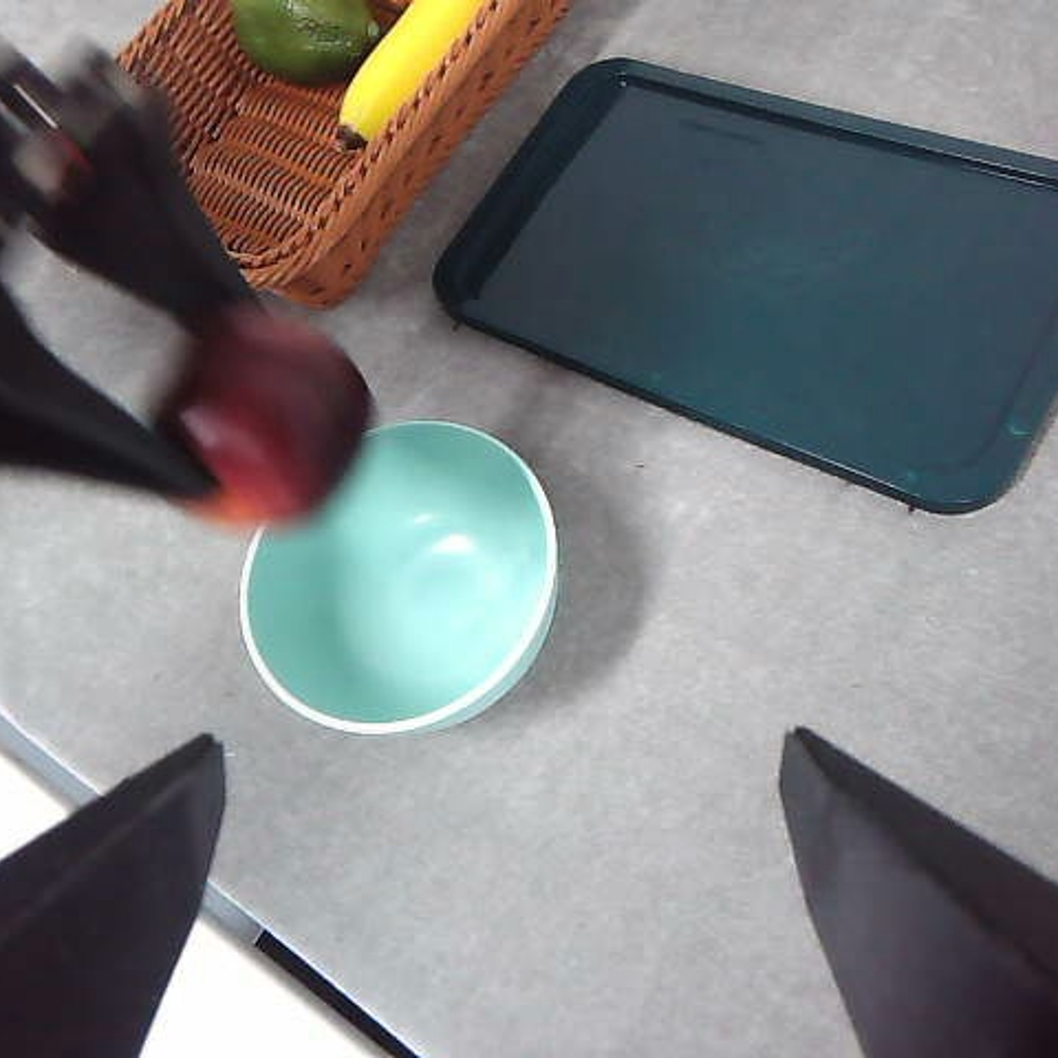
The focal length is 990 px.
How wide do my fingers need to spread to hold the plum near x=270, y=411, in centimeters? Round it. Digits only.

4

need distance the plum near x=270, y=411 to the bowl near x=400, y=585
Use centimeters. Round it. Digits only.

17

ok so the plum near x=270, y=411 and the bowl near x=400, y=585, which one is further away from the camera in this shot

bowl

